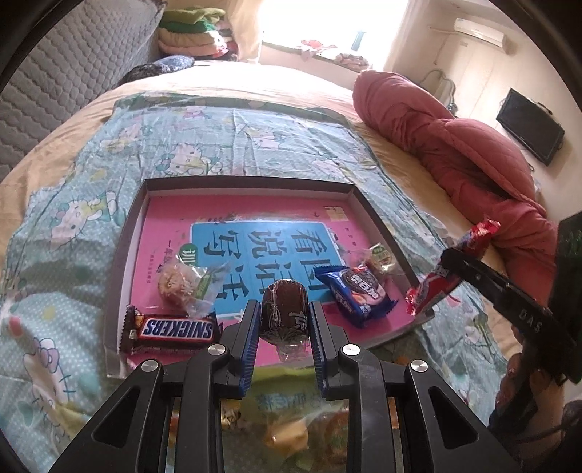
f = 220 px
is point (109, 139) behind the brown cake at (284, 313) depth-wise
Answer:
yes
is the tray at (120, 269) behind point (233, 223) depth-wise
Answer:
no
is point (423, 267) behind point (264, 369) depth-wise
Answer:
yes
